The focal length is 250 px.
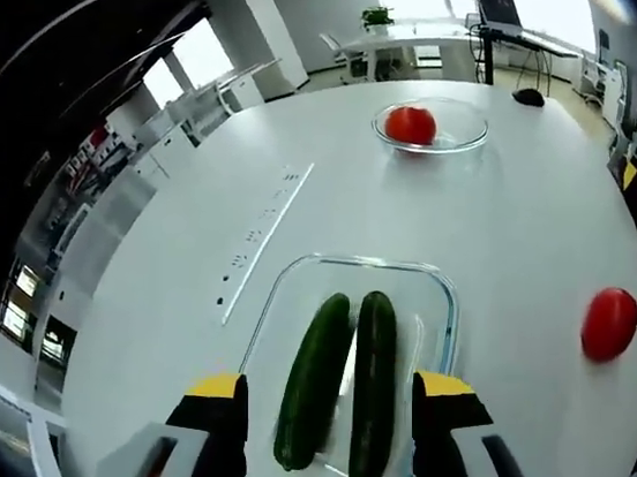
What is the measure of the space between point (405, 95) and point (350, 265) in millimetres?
491

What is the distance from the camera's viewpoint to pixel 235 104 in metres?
2.324

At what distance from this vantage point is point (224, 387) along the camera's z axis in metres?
0.084

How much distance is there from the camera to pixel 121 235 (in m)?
0.647

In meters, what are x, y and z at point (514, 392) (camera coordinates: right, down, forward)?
(0.162, 0.124, 0.121)

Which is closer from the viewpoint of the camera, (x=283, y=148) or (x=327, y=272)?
(x=327, y=272)

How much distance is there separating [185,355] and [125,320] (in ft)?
0.773

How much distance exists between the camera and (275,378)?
20.8 centimetres

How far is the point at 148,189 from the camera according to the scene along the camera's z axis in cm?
72.1

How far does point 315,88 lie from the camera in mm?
3248

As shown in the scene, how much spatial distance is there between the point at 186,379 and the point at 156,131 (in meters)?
2.354

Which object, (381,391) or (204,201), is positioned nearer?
(381,391)

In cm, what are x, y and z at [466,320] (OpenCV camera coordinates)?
(13.2, 7.1, 17.9)

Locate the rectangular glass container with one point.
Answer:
(444, 290)

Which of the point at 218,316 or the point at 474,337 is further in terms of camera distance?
the point at 218,316

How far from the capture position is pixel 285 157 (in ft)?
1.523

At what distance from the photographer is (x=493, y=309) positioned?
17.4 cm

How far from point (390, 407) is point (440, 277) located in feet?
0.433

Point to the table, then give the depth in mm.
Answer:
[159,254], 432 mm
